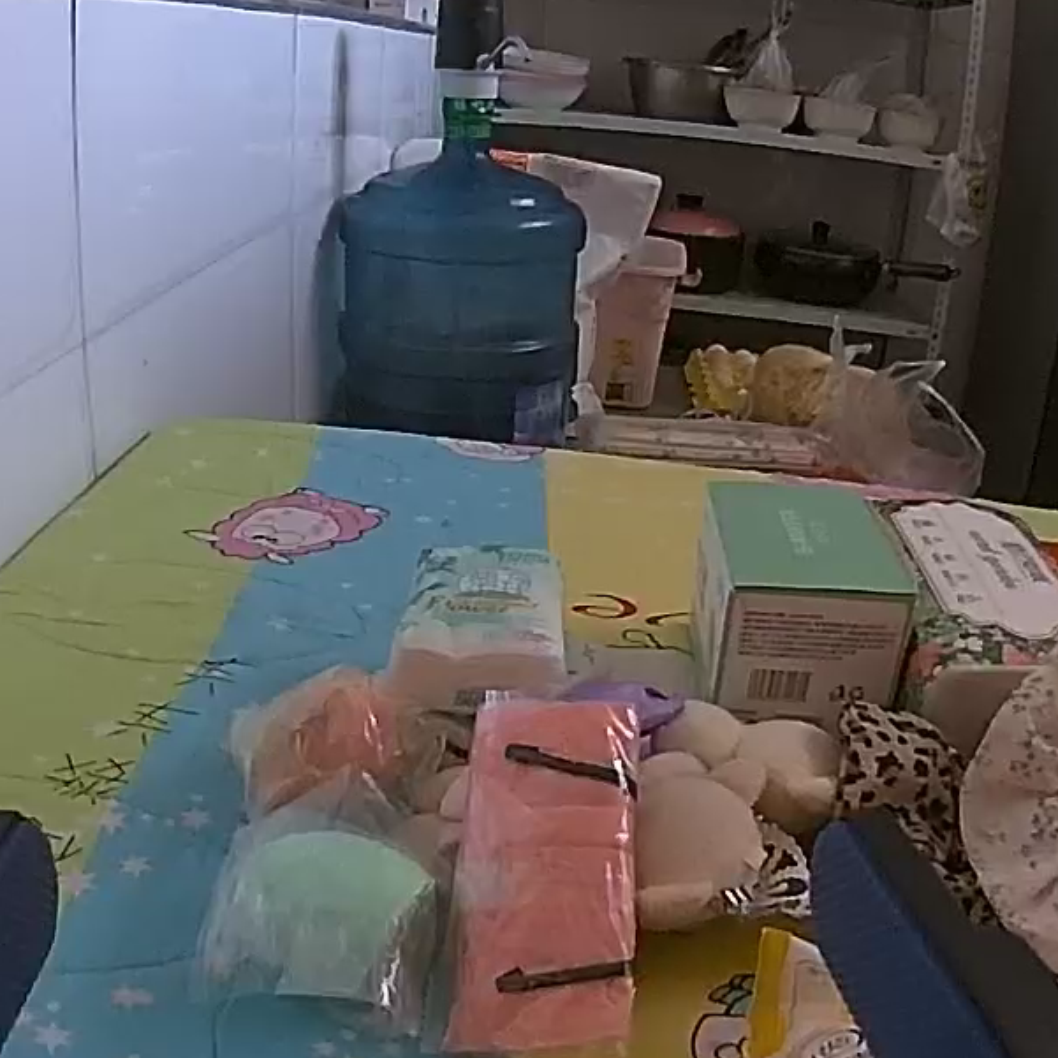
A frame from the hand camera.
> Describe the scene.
A colourful cartoon-patterned surface holds a pile of soft beige items, plastic-wrapped packets and some boxes. Behind it are a big water container and shelves with bowls and cookware. A white tiled wall runs along the left.
> How wide do my fingers need to spread to hold the pink towel pack at (543, 891) in centimetres?
Just about 4.5cm.
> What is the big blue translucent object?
A water jug
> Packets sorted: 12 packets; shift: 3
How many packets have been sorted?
12 packets
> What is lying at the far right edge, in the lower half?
A pale fabric item with a small floral print
